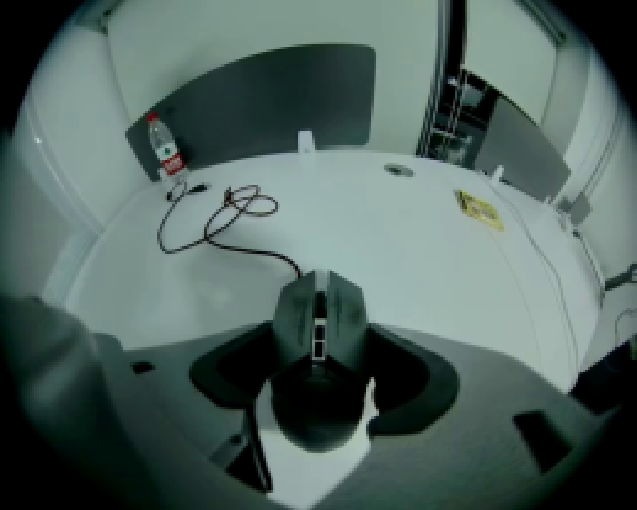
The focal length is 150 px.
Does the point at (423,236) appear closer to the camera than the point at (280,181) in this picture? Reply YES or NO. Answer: YES
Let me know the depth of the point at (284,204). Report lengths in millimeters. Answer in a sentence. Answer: I'd estimate 213 mm.
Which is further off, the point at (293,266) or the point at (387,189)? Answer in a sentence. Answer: The point at (387,189) lies farther out.
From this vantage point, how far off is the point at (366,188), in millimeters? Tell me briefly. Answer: Looks like 229 mm.
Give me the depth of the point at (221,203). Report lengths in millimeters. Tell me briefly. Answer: Close to 230 mm.
